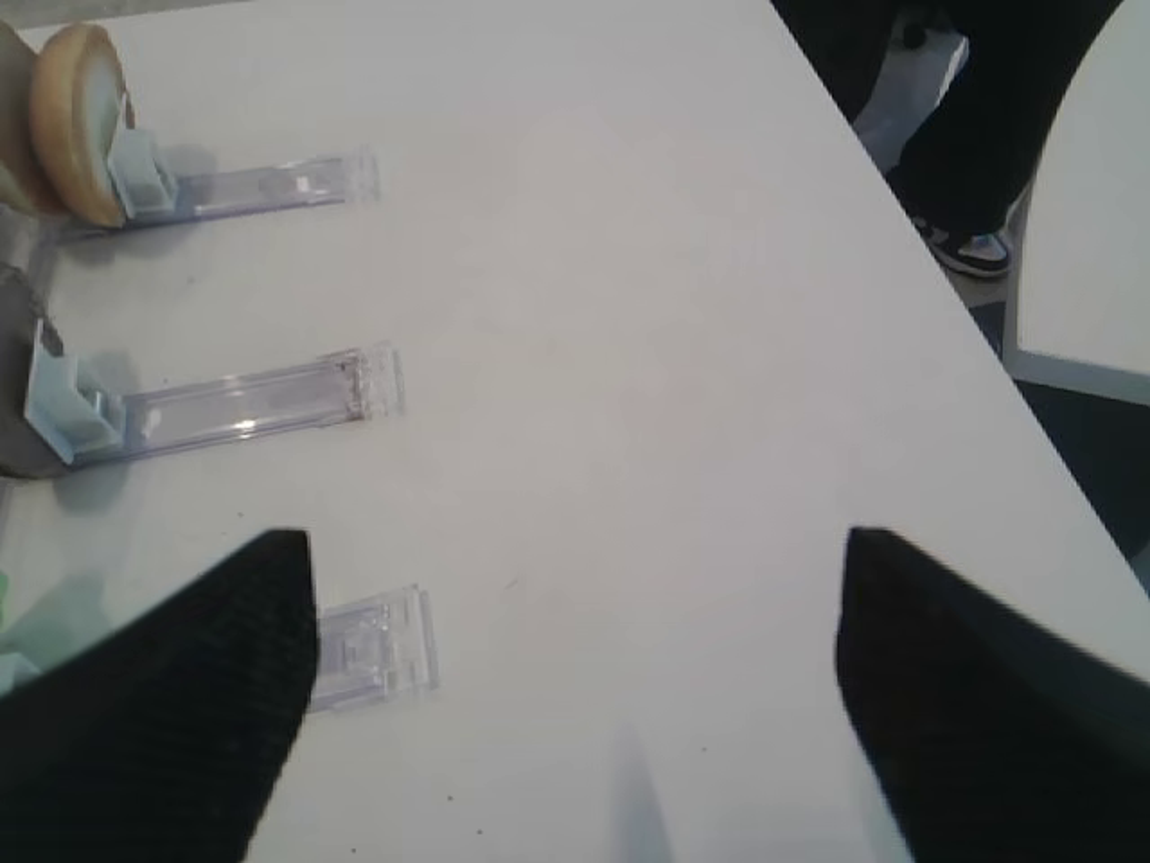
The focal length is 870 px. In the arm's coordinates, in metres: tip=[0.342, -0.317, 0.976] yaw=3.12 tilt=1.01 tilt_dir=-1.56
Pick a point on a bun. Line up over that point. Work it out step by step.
Bun: at (78, 99)
Spot straight below the gripper: (598, 840)
Gap right in the picture ≈ -0.198 m
Gap up in the picture ≈ 0.248 m
Picture right, in the arm's axes = (cos(yaw), sin(yaw)) = (cos(3.12), sin(3.12)) = (-1.000, 0.022)
Picture up, in the arm's axes = (-sin(yaw), cos(yaw)) = (-0.022, -1.000)
Move = gap right × picture right + gap up × picture up = -0.198 × (-1.000, 0.022) + 0.248 × (-0.022, -1.000) = (0.193, -0.252) m
Target = tip + move = (0.342, -0.317) + (0.193, -0.252) = (0.535, -0.569) m
Distance to move = √(0.193² + (-0.252)²) = 0.317 m
Already lined up (within 0.02 m)? 0.317 ≥ 0.02, so no
